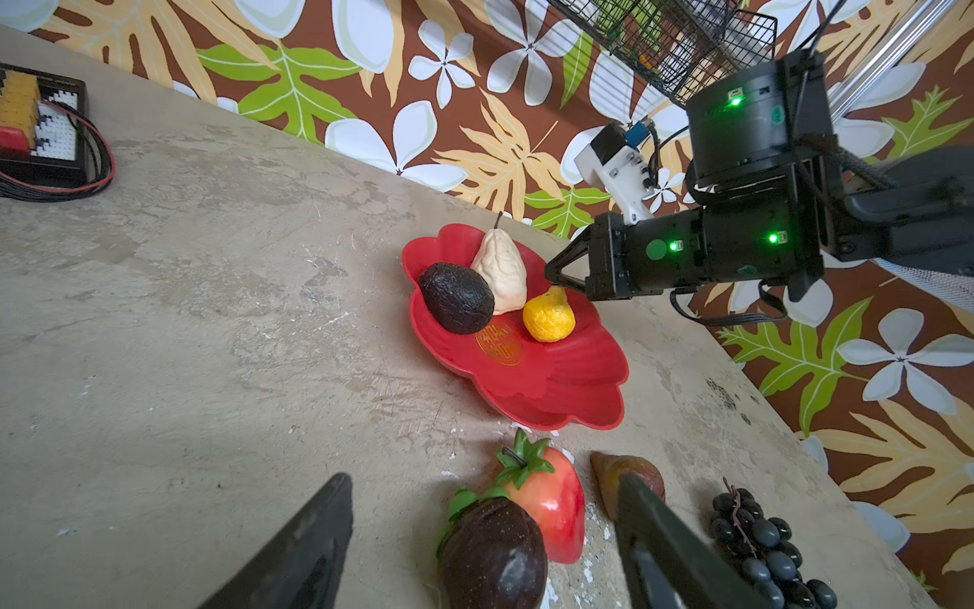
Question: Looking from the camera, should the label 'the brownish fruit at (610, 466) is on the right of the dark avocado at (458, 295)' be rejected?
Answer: No.

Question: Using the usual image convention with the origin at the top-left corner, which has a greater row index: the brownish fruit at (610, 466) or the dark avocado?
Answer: The brownish fruit.

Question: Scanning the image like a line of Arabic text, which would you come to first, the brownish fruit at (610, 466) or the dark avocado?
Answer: The brownish fruit.

